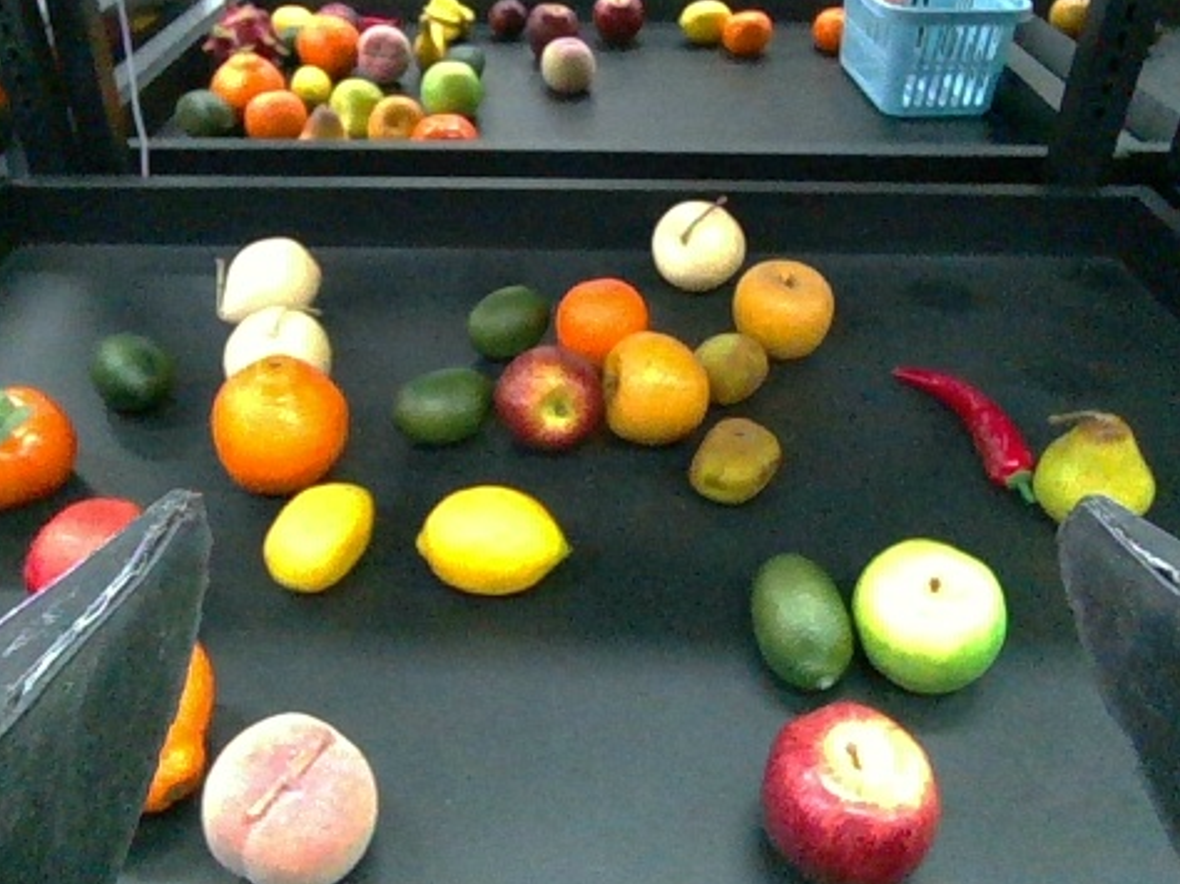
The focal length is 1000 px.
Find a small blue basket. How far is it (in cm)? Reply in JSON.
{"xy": [929, 53], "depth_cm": 133.1}
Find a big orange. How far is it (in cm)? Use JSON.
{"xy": [282, 419], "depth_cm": 68.7}
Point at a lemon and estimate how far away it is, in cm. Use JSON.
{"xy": [491, 539], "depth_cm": 62.5}
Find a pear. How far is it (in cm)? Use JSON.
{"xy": [1096, 459], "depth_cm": 65.8}
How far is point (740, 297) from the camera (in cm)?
86.8
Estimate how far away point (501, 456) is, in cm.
76.0
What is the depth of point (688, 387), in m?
0.75
